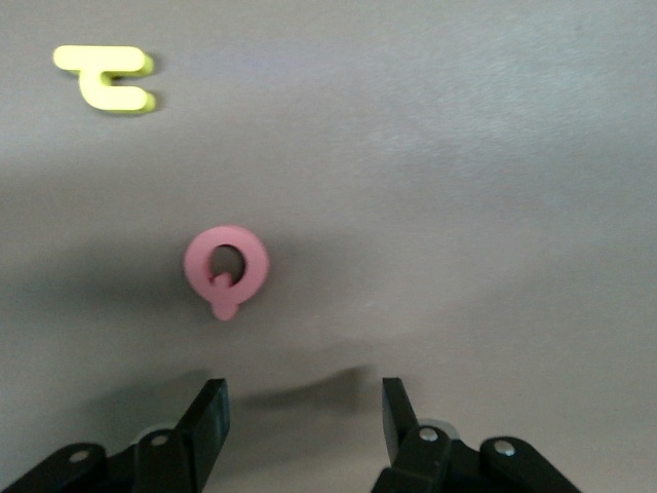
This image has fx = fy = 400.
how far is the spot at pixel (538,252) from the spot at pixel (285,62) in real life
Answer:
13.2 centimeters.
Can you tell how far the spot at pixel (400,192) is from the camera?
Answer:
16.6 centimeters.
So how far away from us is the spot at pixel (88,190) in this picture?
Answer:
16.6 centimeters.
how about the spot at pixel (26,110), is it farther than 30 centimeters from the camera
Answer:
No.
How much distance separates the camera from the spot at pixel (285,62)?
Answer:
15.9 centimeters.
Along the viewing direction, how far away is the spot at pixel (538,252)?
Answer:
16.9 centimeters.
How far does the spot at pixel (253,475) lie from the point of view of this shot?
Answer:
18.3 centimeters.
